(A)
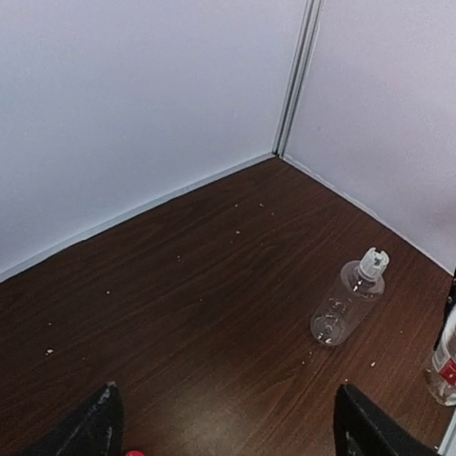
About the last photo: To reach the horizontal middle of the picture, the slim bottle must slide left.
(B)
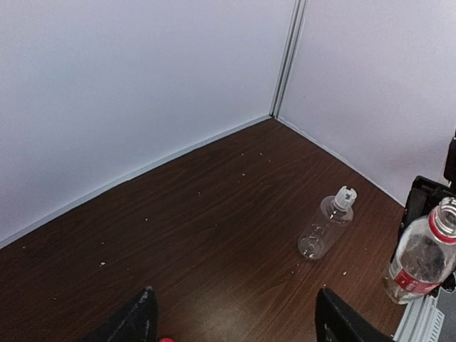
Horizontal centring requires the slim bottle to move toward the left.
